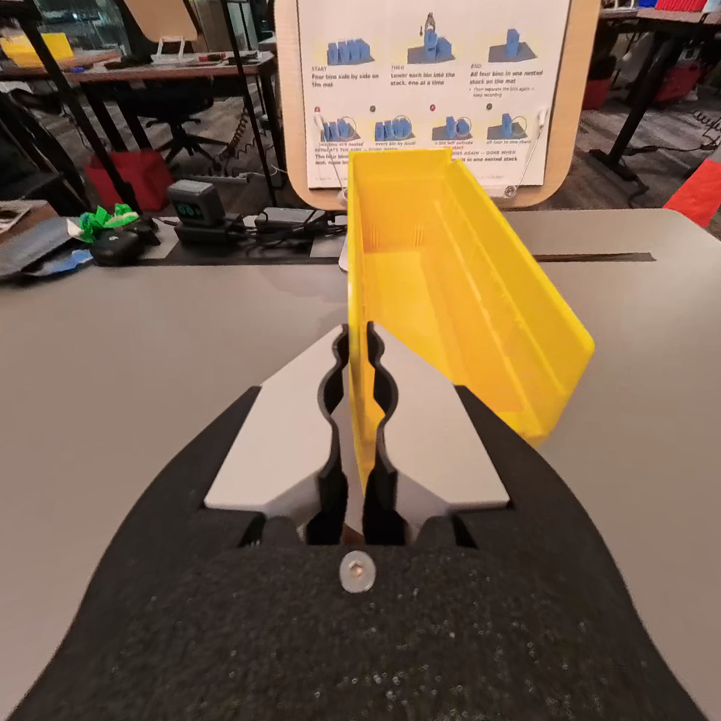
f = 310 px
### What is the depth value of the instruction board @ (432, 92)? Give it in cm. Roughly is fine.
34 centimetres

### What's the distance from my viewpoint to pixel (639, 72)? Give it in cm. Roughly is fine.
331 centimetres

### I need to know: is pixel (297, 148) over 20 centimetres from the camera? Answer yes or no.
yes

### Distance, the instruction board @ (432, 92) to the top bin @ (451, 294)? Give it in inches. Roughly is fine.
10 inches

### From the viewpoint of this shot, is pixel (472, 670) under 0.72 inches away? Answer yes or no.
no

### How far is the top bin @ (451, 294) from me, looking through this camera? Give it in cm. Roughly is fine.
29 centimetres

